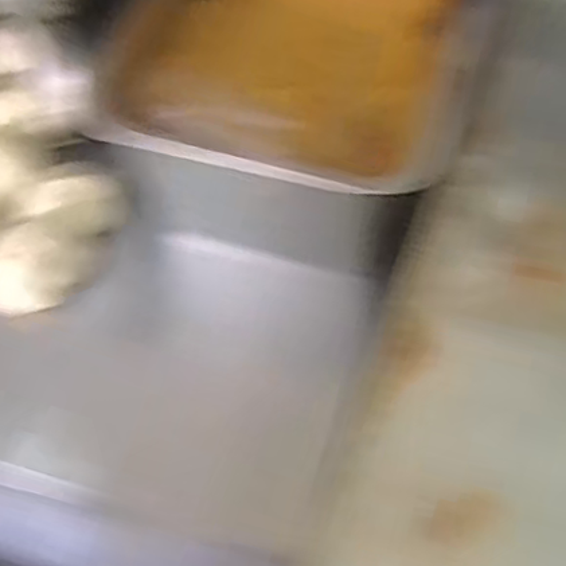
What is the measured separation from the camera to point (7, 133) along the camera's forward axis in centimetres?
68.9

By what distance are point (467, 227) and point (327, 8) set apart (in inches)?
10.20

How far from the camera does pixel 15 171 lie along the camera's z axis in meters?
0.677

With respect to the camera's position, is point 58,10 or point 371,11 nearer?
point 58,10

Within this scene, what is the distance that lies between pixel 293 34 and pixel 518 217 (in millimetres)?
260

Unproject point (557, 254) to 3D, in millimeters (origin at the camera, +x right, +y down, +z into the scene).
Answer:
(184, -19, 496)

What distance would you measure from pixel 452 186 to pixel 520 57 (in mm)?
132

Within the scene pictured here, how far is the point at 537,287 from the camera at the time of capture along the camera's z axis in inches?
19.31

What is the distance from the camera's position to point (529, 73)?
546 mm

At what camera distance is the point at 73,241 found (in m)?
0.635

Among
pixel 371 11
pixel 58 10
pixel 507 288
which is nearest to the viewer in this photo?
pixel 507 288

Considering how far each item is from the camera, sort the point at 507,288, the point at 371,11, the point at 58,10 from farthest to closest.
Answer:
the point at 371,11 → the point at 58,10 → the point at 507,288

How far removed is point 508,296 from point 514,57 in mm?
191

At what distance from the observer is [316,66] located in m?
0.626

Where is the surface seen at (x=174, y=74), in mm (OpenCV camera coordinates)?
(-84, -162, 599)

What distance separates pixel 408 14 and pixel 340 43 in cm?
6.1

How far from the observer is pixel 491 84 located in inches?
21.40

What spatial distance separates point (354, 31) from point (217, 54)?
11.6cm

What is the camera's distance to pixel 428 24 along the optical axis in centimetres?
61.5

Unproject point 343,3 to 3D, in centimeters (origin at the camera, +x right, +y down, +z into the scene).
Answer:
(5.2, -23.8, 64.3)

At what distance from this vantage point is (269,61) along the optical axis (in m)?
0.627

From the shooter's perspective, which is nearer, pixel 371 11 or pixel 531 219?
pixel 531 219
